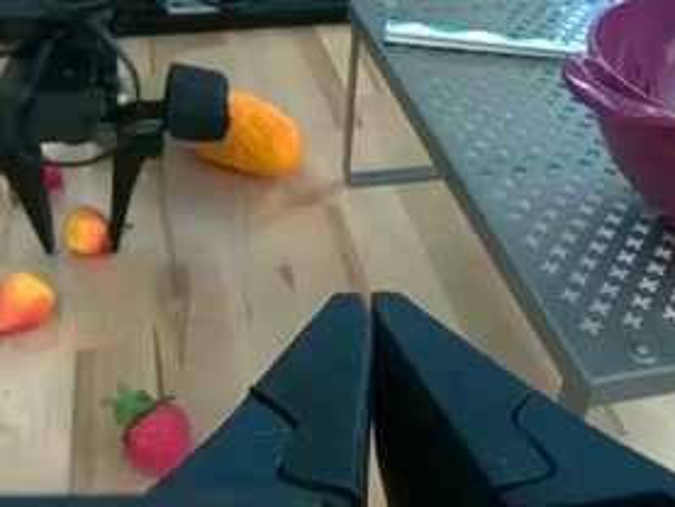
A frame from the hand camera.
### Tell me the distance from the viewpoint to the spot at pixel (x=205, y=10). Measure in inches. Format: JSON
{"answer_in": 30.1}

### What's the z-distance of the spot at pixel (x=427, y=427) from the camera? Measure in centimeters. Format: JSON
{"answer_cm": 7.7}

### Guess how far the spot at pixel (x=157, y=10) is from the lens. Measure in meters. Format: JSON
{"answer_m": 0.753}

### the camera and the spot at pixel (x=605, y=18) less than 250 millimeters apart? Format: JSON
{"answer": false}

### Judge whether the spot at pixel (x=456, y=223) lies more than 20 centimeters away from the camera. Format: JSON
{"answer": true}

